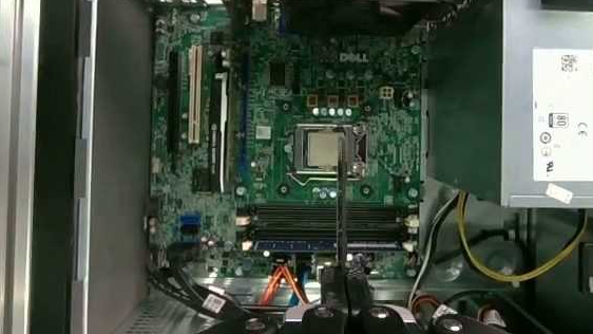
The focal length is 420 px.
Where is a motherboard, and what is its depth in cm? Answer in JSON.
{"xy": [256, 98], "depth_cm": 38.1}
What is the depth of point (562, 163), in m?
0.245
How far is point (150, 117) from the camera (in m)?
0.378
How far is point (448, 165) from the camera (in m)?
0.336
